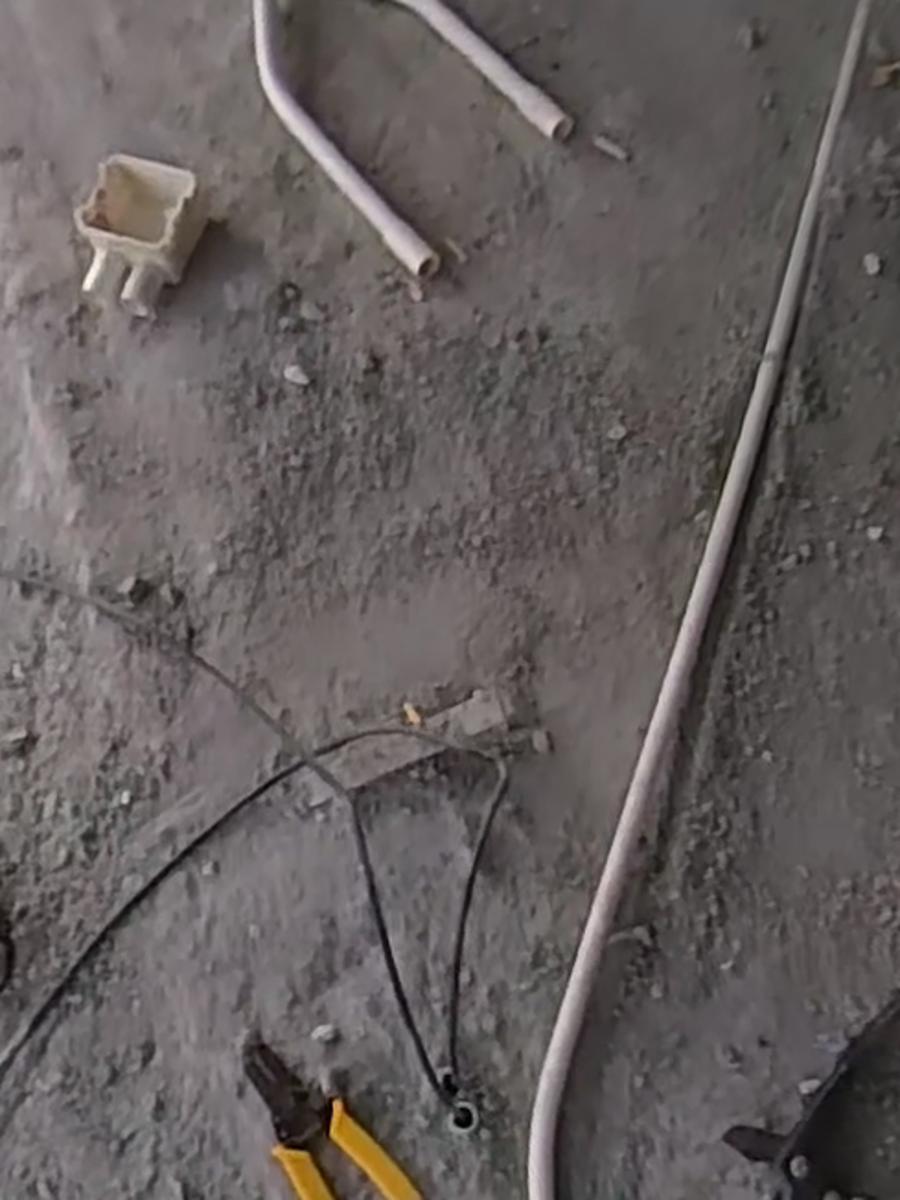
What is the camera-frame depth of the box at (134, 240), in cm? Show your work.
Opposite edges: (158, 161), (94, 295)
Actual size parallel to the image plane ≈ 12.3 cm
Apparent size = sqrt((158 - 94)^2 + (295 - 161)^2) = 148 px
Focal length ≈ 1220 px
Distance from the camera = focal length * actual size / apparent size = 1220 * 12.3 / 148 = 101.4 cm
